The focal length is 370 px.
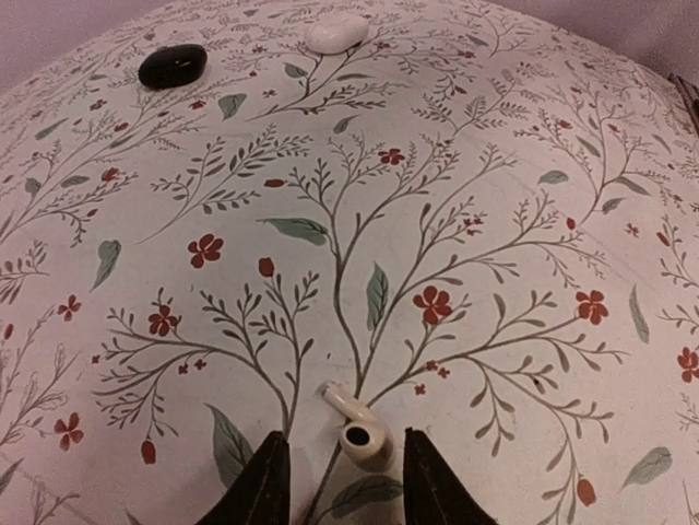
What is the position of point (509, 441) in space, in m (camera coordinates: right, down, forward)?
(0.054, 0.061, 0.106)

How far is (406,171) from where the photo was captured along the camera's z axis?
0.599 ft

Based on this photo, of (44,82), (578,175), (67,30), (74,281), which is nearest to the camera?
(74,281)

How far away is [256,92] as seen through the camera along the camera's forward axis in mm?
232

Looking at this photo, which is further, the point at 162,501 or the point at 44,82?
the point at 44,82

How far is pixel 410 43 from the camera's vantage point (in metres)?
0.294

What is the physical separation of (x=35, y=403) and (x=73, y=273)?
0.062 meters

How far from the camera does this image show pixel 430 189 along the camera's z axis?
175mm

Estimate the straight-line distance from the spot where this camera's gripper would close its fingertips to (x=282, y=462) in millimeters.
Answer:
20

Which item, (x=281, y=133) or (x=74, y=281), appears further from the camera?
(x=281, y=133)

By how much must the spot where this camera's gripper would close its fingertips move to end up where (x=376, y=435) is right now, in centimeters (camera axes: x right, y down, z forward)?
(0.8, 0.0, 0.6)

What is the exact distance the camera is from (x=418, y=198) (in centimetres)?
17.1

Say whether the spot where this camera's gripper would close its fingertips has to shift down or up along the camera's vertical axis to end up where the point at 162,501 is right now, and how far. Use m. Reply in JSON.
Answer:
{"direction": "down", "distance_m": 0.025}

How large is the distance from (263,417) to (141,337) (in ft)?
0.188

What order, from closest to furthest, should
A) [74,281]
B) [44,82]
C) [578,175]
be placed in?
[74,281], [578,175], [44,82]

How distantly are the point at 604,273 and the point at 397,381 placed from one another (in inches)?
4.46

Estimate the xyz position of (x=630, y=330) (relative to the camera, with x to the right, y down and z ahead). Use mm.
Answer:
(125, 32, 129)

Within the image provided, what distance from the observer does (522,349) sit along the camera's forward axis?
12.6 cm

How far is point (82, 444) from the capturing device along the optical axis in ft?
0.322

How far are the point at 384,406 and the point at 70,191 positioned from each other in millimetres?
203

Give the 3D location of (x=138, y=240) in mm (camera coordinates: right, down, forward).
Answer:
(-96, -8, 153)

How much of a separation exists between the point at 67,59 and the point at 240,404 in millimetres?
465

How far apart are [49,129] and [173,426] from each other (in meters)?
0.263

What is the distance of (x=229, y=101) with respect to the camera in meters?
0.225

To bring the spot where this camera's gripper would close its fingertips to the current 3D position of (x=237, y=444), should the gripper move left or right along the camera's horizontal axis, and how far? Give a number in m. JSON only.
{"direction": "left", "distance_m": 0.035}

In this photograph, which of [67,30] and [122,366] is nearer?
[122,366]

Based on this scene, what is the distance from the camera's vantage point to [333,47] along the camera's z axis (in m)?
0.263
